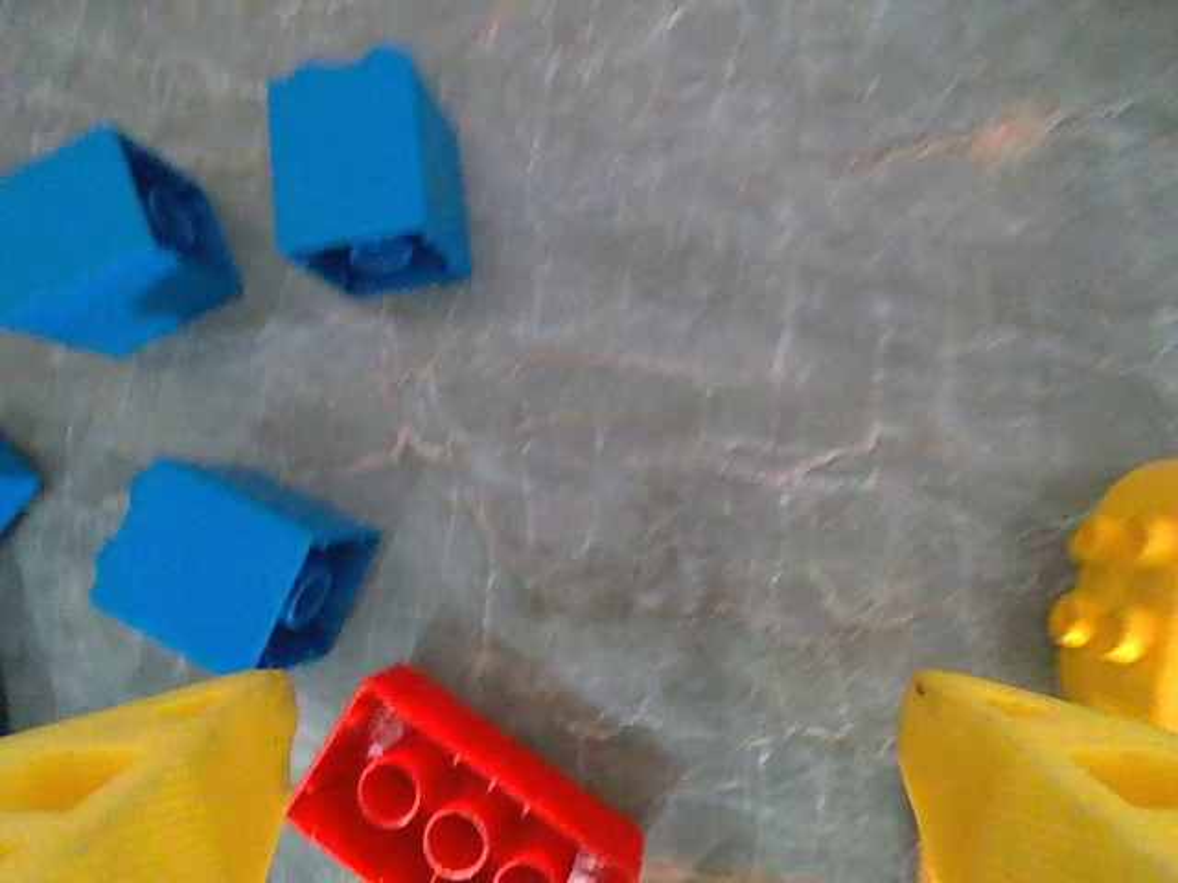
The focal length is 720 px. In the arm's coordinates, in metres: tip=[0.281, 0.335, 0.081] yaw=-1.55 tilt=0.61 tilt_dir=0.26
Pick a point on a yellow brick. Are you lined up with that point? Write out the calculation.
Yellow brick: pixel (1123, 591)
Spot straight below the gripper: (645, 638)
Offset right in the picture ≈ 0.088 m
Offset up in the picture ≈ 0.012 m
Picture right, in the arm's axes = (cos(yaw), sin(yaw)) = (cos(-1.55), sin(-1.55)) = (0.021, -1.000)
Picture up, in the arm's axes = (-sin(yaw), cos(yaw)) = (1.000, 0.021)
Move = offset right × picture right + offset up × picture up = 0.088 × (0.021, -1.000) + 0.012 × (1.000, 0.021) = (0.014, -0.088) m
Goal = tip + move = (0.281, 0.335) + (0.014, -0.088) = (0.295, 0.247) m
Length of the move = √(0.014² + (-0.088)²) = 0.089 m
Lined up (within 0.02 m)? 0.089 ≥ 0.02, so no
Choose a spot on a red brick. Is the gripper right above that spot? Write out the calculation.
Red brick: pixel (459, 791)
Spot straight below the gripper: (645, 638)
Offset right in the picture ≈ -0.035 m
Offset up in the picture ≈ -0.028 m
Picture right, in the arm's axes = (cos(yaw), sin(yaw)) = (cos(-1.55), sin(-1.55)) = (0.021, -1.000)
Picture up, in the arm's axes = (-sin(yaw), cos(yaw)) = (1.000, 0.021)
Move = offset right × picture right + offset up × picture up = -0.035 × (0.021, -1.000) + (-0.028) × (1.000, 0.021) = (-0.029, 0.034) m
Goal = tip + move = (0.281, 0.335) + (-0.029, 0.034) = (0.252, 0.369) m
Length of the move = √((-0.029)² + 0.034²) = 0.045 m
Lined up (within 0.02 m)? 0.045 ≥ 0.02, so no
